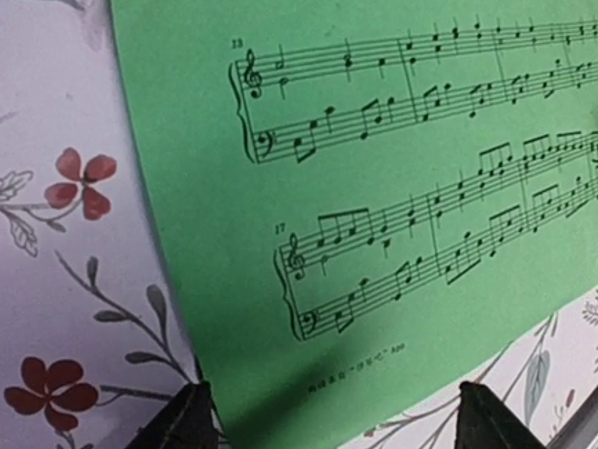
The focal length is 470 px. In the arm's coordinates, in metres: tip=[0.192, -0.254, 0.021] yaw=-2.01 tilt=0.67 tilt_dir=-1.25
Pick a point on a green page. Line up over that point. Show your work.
Green page: pixel (391, 60)
Going straight down, the gripper lands at: (301, 380)
Offset right in the image ≈ 0.026 m
Offset up in the image ≈ 0.081 m
Image right, in the arm's axes = (cos(yaw), sin(yaw)) = (cos(-2.01), sin(-2.01)) = (-0.425, -0.905)
Image up, in the arm's axes = (-sin(yaw), cos(yaw)) = (0.905, -0.425)
Move = offset right * image right + offset up * image up = 0.026 * (-0.425, -0.905) + 0.081 * (0.905, -0.425) = (0.062, -0.058) m
New position = tip + move = (0.192, -0.254) + (0.062, -0.058) = (0.254, -0.312) m
Length of the move = sqrt(0.062^2 + (-0.058)^2) = 0.085 m
Lined up already (within 0.02 m)? 0.085 >= 0.02, so no
